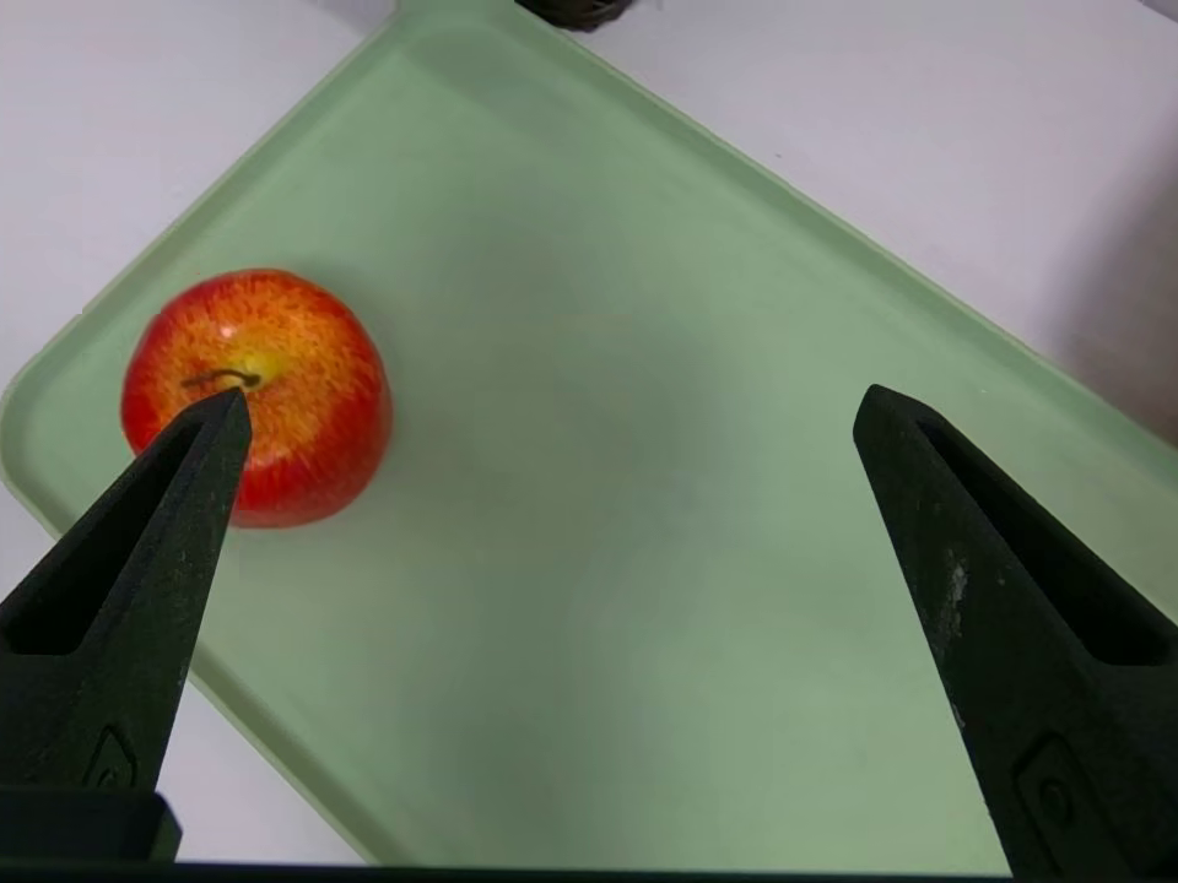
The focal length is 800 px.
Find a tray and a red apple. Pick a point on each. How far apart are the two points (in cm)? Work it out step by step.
Tray: pixel (569, 666), depth ≈ 26.0 cm
Red apple: pixel (254, 332), depth ≈ 22.6 cm
Gap across the image ≈ 14.0 cm
Depth gap = 26.0 − 22.6 = 3.4 cm
Total distance = √(gap across the image² + depth gap²) = √(14.0² + 3.4²) = 14.4 cm
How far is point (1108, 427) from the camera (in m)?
0.267
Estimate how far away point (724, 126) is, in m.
0.310
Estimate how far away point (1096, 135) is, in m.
0.299
